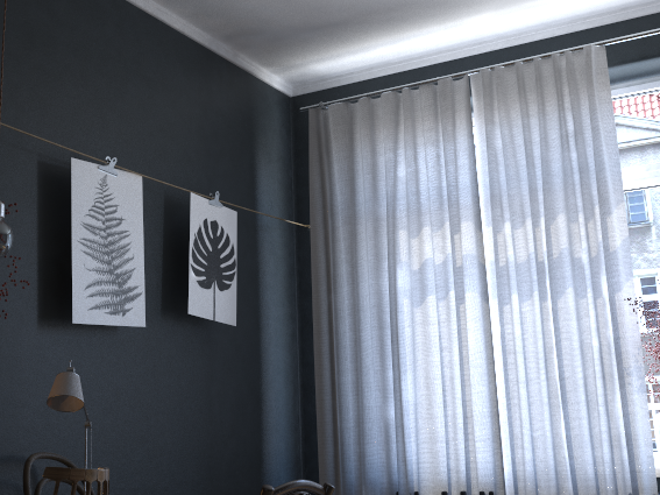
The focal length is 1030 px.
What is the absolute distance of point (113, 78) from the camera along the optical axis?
4.48m

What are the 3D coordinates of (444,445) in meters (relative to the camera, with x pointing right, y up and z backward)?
(0.54, -0.94, -5.07)

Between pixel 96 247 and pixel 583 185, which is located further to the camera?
pixel 583 185

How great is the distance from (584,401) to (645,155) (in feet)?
4.22

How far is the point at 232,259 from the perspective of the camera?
16.3ft

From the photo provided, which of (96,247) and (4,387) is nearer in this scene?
(4,387)

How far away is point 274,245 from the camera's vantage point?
5586 mm

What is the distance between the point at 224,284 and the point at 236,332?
36 cm

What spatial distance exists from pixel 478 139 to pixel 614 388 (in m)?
1.35

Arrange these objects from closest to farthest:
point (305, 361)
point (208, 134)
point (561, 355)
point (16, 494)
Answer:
point (16, 494), point (561, 355), point (208, 134), point (305, 361)

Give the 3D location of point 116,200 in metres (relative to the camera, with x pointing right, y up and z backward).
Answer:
(-0.89, 0.19, -4.24)

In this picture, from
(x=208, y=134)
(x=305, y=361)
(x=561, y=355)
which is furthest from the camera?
(x=305, y=361)

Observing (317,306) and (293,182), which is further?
(293,182)

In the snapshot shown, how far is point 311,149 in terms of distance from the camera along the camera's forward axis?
563 centimetres

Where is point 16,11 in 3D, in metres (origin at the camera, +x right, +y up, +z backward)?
(-1.24, 0.94, -3.96)

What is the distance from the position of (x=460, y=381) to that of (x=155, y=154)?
1825 millimetres

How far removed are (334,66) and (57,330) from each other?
2.44 m

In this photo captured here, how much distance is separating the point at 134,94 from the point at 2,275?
1228mm

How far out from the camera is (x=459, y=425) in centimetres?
506

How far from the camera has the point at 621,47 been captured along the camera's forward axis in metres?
5.14

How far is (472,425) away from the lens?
16.3 ft

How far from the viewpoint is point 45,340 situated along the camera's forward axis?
3897 millimetres

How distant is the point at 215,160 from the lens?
516 cm
